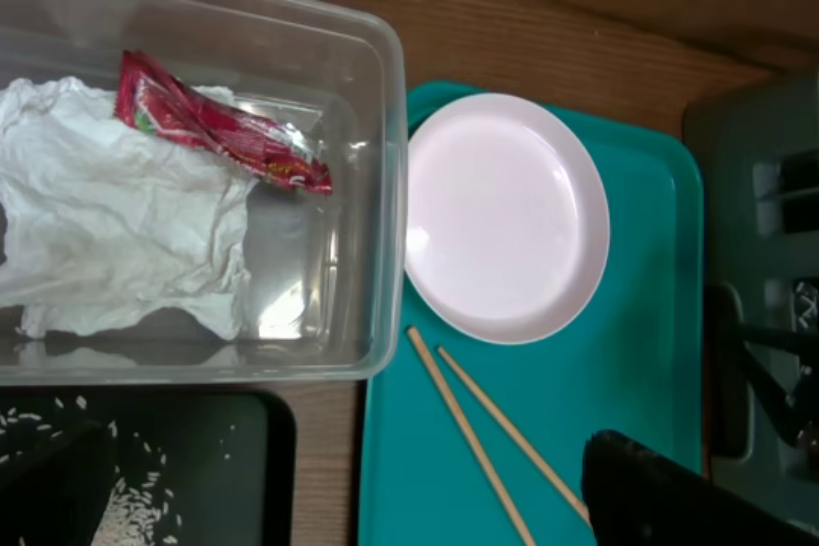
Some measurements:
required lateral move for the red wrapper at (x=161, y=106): left
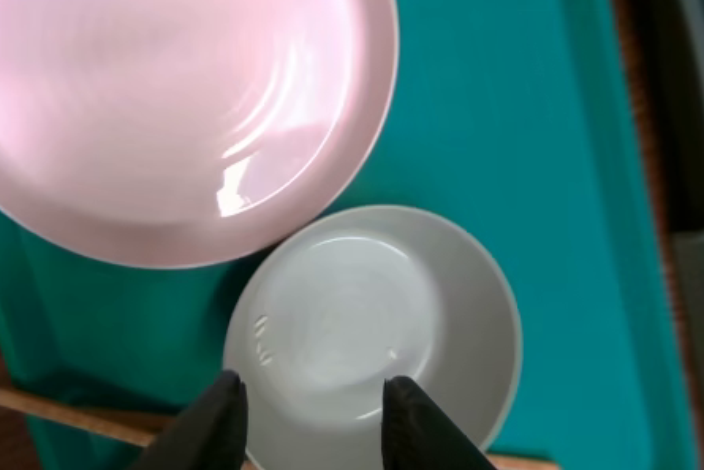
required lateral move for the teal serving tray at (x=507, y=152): right
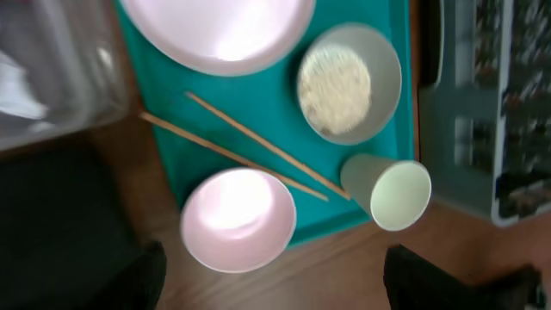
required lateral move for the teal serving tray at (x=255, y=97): left
